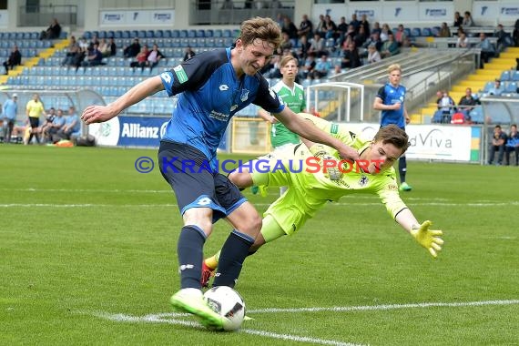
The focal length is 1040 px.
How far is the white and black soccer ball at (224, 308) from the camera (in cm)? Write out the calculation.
Edges: (218, 286), (236, 329)
True size ~ 28.3 cm
Size in pixels = sqrt((236 - 218)**2 + (329 - 286)**2) = 47 px
Distance from the camera = focal length * true size / size in pixels = 1040 * 28.3 / 47 = 626.2 cm
